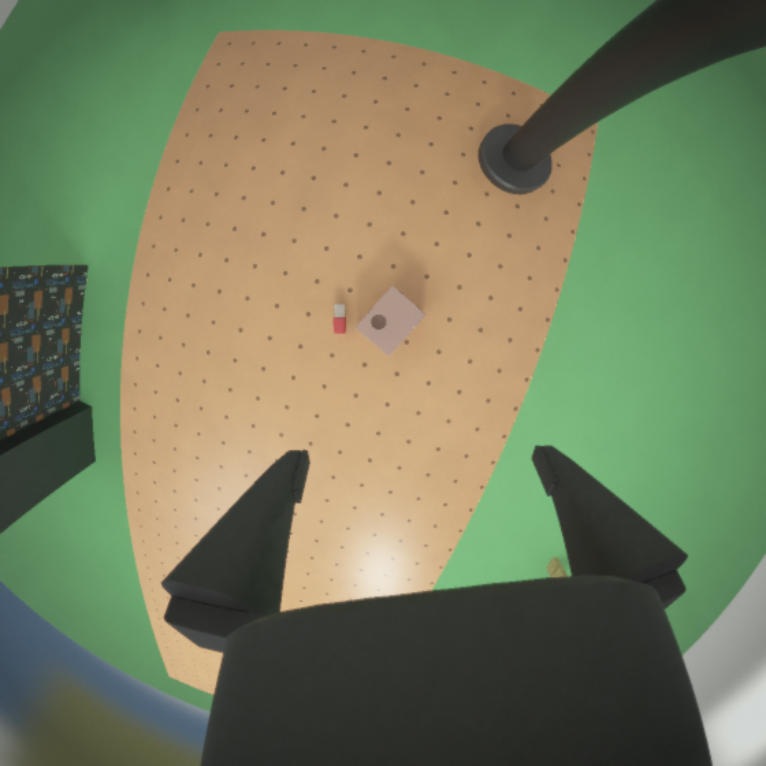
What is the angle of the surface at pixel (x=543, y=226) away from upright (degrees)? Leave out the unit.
90
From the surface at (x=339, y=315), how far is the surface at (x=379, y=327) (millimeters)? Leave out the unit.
48
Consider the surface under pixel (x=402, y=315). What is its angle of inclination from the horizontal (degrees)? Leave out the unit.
0
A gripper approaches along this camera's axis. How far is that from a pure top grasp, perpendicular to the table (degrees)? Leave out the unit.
15
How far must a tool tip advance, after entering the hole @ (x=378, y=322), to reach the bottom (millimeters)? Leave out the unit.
9
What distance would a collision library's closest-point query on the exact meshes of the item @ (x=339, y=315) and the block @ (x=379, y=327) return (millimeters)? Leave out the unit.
12
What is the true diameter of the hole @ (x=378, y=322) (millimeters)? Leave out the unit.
17
